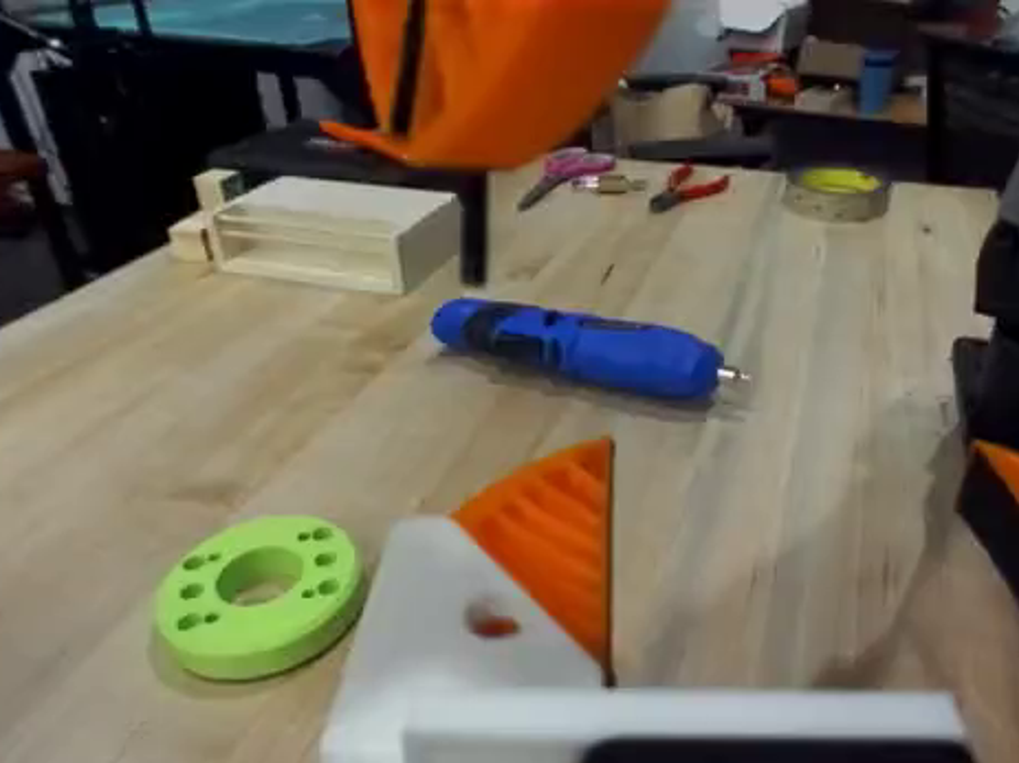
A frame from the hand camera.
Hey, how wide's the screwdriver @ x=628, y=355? Approximately 42 millimeters.
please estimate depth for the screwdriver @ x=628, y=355 Approximately 504 millimeters.
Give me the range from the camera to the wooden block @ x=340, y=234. Approximately 658 millimeters.
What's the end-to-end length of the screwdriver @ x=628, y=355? Approximately 220 millimeters.
